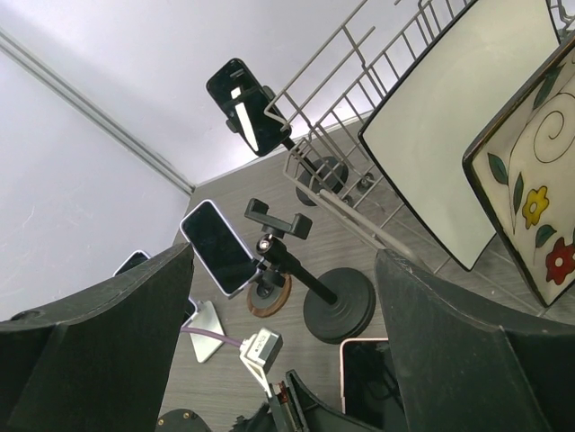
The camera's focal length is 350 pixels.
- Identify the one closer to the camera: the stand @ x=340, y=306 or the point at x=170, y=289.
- the point at x=170, y=289
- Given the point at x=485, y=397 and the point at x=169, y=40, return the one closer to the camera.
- the point at x=485, y=397
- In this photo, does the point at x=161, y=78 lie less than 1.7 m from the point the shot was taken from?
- yes
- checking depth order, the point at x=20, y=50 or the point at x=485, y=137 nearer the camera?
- the point at x=485, y=137
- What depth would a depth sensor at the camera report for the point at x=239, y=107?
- 0.563 m
